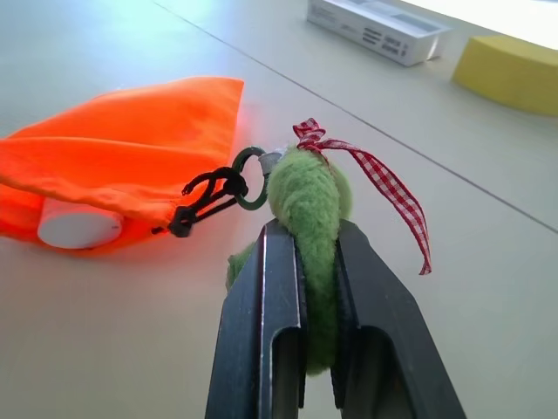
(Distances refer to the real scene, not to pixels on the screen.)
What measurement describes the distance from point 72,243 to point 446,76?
0.43m

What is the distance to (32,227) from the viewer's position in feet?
0.58

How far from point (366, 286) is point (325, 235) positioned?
0.01m

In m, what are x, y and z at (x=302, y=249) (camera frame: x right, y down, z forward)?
(0.006, 0.008, 0.071)

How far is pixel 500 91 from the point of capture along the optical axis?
0.37 meters

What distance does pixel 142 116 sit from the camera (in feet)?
0.75

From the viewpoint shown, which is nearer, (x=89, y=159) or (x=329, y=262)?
(x=329, y=262)

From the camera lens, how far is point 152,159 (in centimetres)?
19.7

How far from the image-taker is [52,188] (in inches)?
6.61

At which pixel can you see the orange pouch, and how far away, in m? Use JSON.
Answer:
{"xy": [132, 175], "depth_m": 0.190}

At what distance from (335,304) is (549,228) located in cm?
24.9

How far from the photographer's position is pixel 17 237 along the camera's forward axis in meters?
0.18

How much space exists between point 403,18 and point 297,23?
0.15 meters

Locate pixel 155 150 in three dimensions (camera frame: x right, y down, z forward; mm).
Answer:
(-70, -34, 200)

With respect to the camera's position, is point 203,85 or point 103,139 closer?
point 103,139

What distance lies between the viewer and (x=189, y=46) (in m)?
0.42

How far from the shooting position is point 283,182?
0.09 metres
